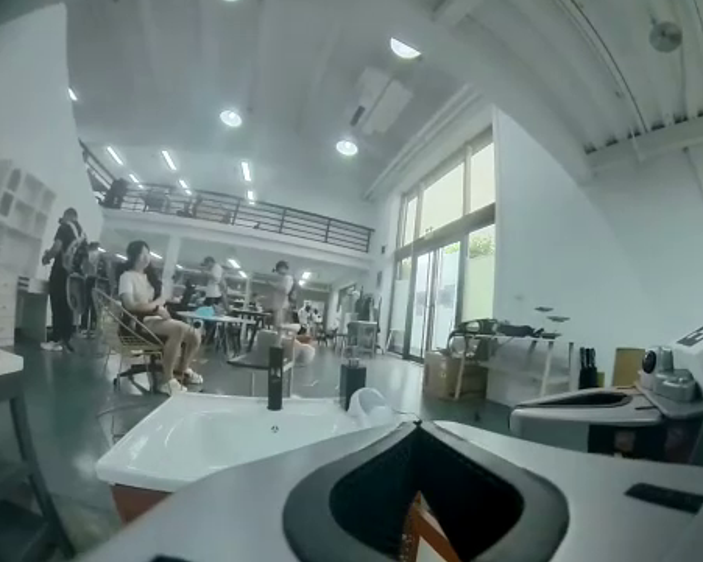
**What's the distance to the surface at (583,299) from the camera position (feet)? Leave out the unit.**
4.9

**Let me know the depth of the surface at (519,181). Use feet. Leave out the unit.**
8.0

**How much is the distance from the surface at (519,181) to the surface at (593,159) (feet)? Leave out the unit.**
3.3

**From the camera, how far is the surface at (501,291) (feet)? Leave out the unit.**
8.2

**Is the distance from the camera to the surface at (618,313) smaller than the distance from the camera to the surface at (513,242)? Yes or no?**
yes

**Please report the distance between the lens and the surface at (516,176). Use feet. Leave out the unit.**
8.2

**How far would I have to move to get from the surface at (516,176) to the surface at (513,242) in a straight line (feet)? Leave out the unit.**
3.1

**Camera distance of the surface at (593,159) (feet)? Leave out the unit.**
4.8

